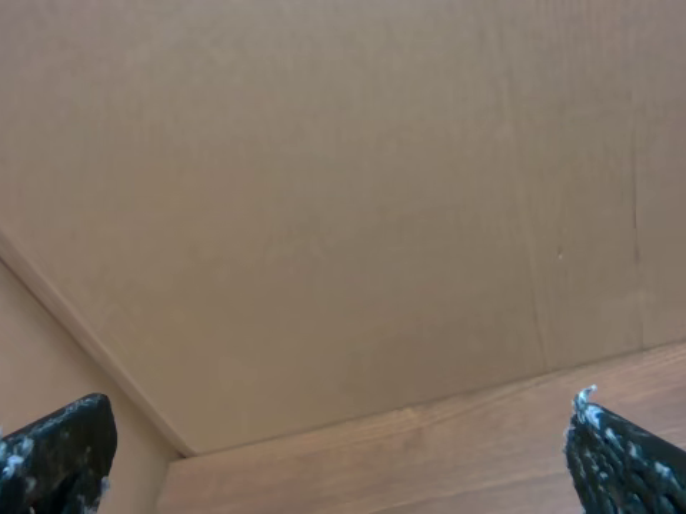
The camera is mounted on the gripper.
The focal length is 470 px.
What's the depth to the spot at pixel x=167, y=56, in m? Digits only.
0.506

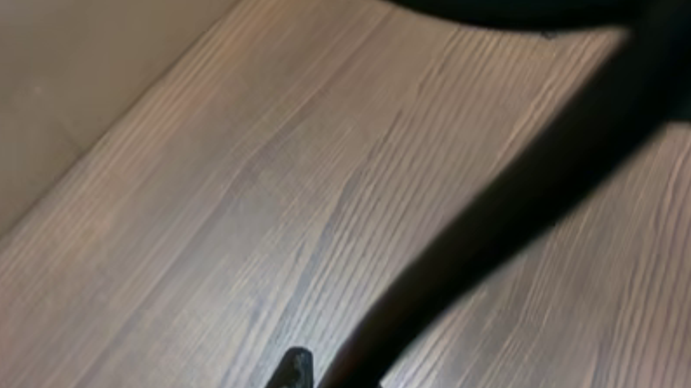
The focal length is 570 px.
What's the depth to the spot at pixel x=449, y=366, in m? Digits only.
0.513

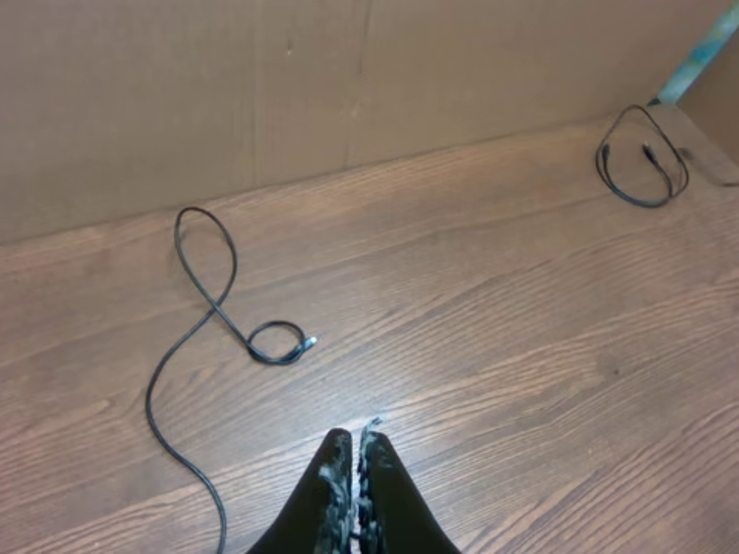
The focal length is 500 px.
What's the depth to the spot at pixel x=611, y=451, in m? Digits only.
0.622

